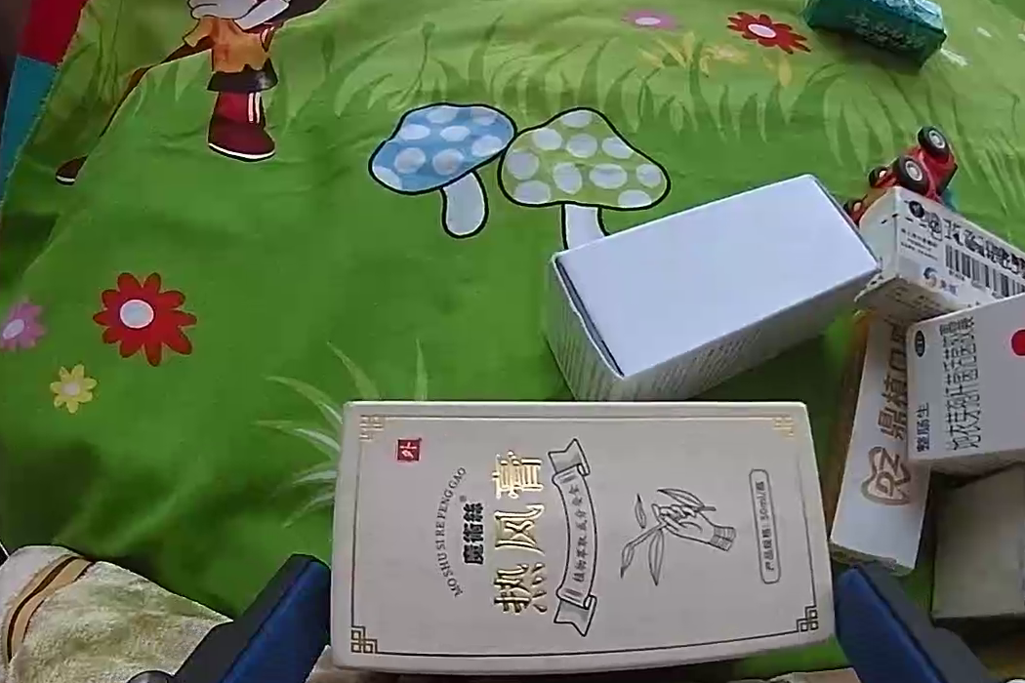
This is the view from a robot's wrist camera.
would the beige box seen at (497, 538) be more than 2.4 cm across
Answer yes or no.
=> Yes
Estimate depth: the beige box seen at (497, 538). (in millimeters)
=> 104
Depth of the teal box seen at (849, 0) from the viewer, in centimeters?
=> 22.8
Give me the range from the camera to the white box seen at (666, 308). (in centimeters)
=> 13.7
